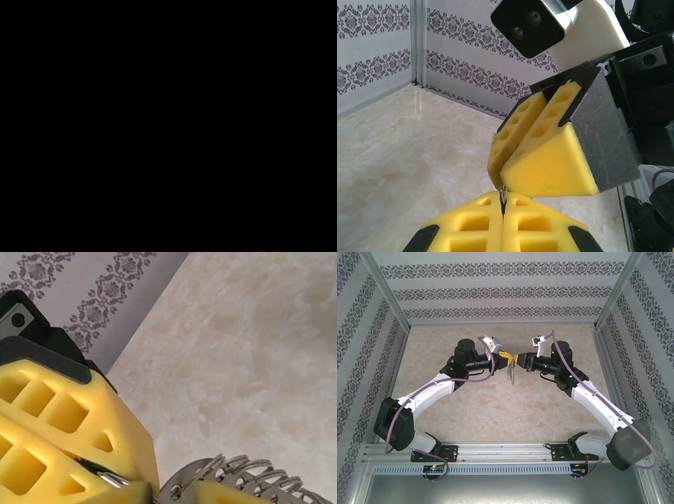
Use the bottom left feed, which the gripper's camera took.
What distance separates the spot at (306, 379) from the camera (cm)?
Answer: 43.7 cm
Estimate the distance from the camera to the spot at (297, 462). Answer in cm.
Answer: 39.7 cm
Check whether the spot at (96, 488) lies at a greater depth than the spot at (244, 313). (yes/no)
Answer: No
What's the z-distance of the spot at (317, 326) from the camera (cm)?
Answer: 46.3 cm
